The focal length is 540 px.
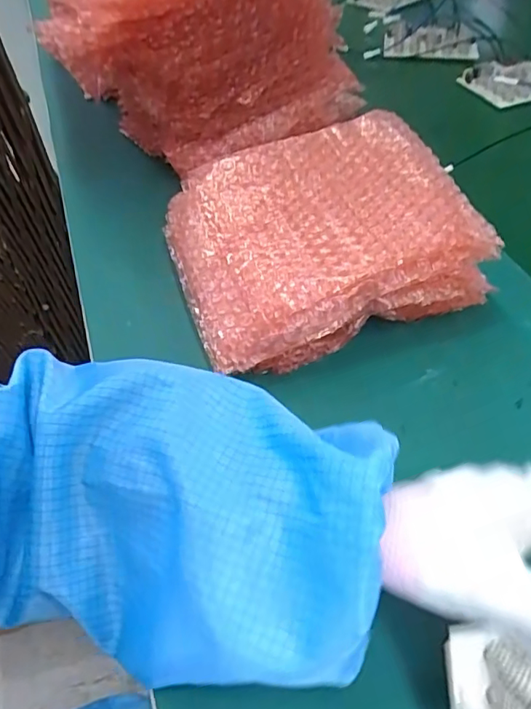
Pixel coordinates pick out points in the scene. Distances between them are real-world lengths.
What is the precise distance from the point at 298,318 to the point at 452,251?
0.112 meters

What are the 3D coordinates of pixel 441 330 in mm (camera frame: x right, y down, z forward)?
(132, -18, 405)

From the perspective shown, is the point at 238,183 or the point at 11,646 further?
the point at 11,646

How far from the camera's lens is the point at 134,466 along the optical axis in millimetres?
271

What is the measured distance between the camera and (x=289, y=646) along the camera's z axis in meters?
0.216

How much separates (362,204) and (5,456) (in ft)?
0.952

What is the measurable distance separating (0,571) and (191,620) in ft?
0.336

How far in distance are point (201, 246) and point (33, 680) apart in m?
0.876

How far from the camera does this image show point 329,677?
21.5cm

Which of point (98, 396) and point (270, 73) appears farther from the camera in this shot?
point (270, 73)

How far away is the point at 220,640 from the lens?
0.746 feet

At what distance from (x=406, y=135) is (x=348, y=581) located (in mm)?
361

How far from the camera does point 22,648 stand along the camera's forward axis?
3.124ft

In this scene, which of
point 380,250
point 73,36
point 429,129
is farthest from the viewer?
point 429,129

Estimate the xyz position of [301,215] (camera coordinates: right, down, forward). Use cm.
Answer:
(2.7, -10.4, 40.4)

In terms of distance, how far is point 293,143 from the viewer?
44.1 cm

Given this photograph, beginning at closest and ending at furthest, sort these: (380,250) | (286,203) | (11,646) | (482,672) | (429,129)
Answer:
(482,672) → (380,250) → (286,203) → (429,129) → (11,646)

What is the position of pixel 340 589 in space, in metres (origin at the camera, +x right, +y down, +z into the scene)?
(0.028, 0.090, 0.207)

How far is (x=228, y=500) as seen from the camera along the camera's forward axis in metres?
0.252

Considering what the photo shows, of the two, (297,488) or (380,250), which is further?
(380,250)

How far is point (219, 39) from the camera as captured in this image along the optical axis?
1.567 ft

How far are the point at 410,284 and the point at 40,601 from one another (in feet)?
0.956

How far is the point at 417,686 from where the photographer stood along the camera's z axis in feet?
0.819
